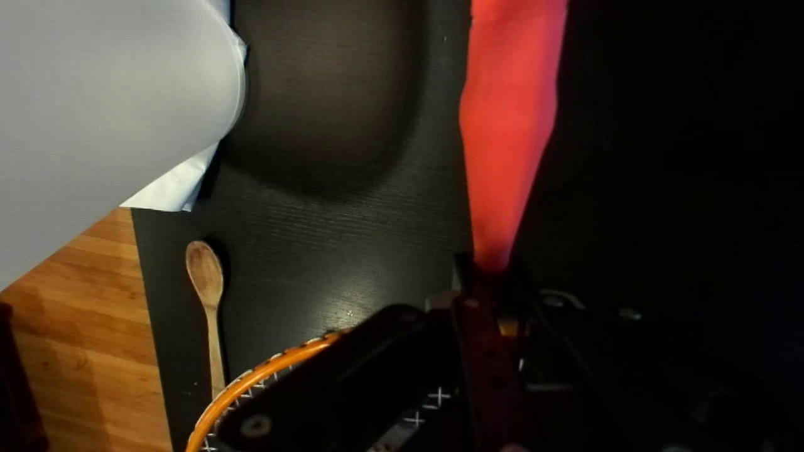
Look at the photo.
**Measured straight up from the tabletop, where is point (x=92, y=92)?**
20.0 centimetres.

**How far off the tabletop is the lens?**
41.4 centimetres.

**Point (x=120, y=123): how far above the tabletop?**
18.0 centimetres.

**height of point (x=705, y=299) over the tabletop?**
0.0 centimetres.

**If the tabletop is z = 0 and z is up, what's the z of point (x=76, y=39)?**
20.1 centimetres.

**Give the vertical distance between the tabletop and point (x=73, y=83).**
21.2 centimetres.

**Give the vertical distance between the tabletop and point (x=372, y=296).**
0.0 centimetres.

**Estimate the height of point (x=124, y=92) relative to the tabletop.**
17.4 centimetres.

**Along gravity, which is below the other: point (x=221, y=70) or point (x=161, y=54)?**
Point (x=221, y=70).

